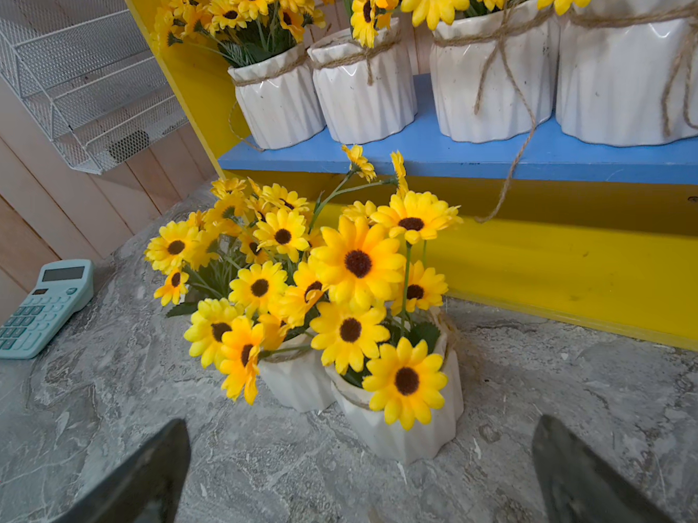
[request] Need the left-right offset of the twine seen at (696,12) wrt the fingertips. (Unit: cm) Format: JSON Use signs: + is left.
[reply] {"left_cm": -15.9}
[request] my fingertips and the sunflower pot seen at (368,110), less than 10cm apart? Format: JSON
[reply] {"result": false}
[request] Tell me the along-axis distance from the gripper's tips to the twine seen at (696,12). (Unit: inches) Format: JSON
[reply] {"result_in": 5.3}
